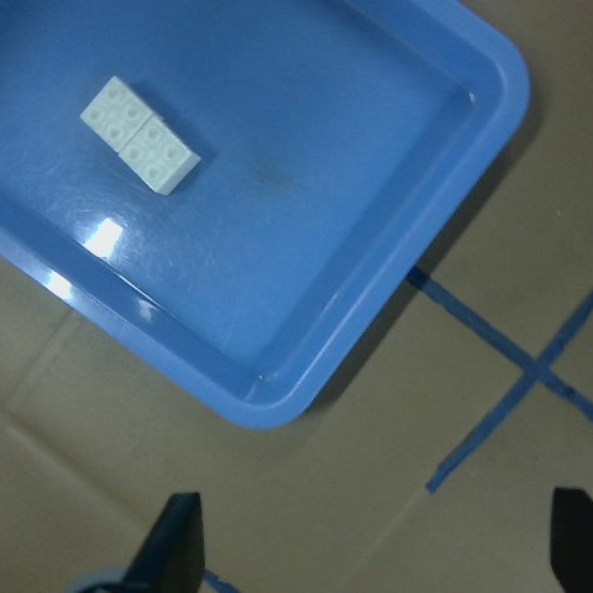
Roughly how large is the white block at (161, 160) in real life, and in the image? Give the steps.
True size ≈ 3.6 cm
Endpoints: (134, 134), (181, 178)
Size in pixels = √((181 - 134)² + (178 - 134)²) = 64 px
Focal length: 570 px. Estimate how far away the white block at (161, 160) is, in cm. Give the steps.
Depth = focal length · true size / size in pixels = 570 · 3.6 / 64 = 32.1 cm
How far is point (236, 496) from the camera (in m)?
0.371
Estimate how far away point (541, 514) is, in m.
0.358
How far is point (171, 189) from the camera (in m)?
0.354
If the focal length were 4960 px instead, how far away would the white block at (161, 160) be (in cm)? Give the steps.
Depth = focal length · true size / size in pixels = 4960 · 3.6 / 64 = 279.0 cm
